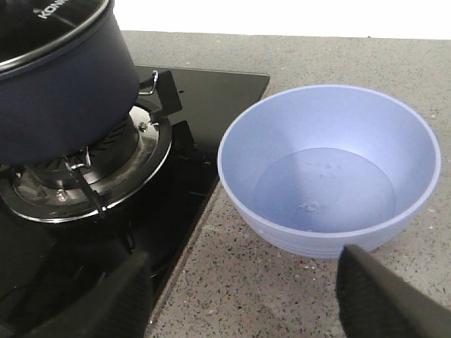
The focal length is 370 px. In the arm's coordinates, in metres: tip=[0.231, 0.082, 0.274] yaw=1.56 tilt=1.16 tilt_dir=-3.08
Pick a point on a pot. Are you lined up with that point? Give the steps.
Pot: at (70, 83)
Going straight down, the gripper lands: below the image
Error right in the image: about -0.125 m
Error up in the image: about 0.175 m
Image right, in the arm's axes = (cos(yaw), sin(yaw)) = (cos(1.56), sin(1.56)) = (0.011, 1.000)
Image up, in the arm's axes = (-sin(yaw), cos(yaw)) = (-1.000, 0.011)
Move = error right * image right + error up * image up = -0.125 * (0.011, 1.000) + 0.175 * (-1.000, 0.011) = (-0.176, -0.123) m
Target = tip + move = (0.231, 0.082) + (-0.176, -0.123) = (0.055, -0.041) m
Distance to move = sqrt((-0.176)^2 + (-0.123)^2) = 0.215 m
Lined up (within 0.02 m)? 0.215 >= 0.02, so no
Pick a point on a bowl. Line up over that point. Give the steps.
Bowl: at (328, 167)
Going straight down, the gripper lands: below the image
Error right in the image: about 0.053 m
Error up in the image: about 0.168 m
Image right, in the arm's axes = (cos(yaw), sin(yaw)) = (cos(1.56), sin(1.56)) = (0.011, 1.000)
Image up, in the arm's axes = (-sin(yaw), cos(yaw)) = (-1.000, 0.011)
Move = error right * image right + error up * image up = 0.053 * (0.011, 1.000) + 0.168 * (-1.000, 0.011) = (-0.167, 0.055) m
Target = tip + move = (0.231, 0.082) + (-0.167, 0.055) = (0.064, 0.137) m
Distance to move = sqrt((-0.167)^2 + 0.055^2) = 0.176 m
Lined up already (within 0.02 m)? 0.176 >= 0.02, so no
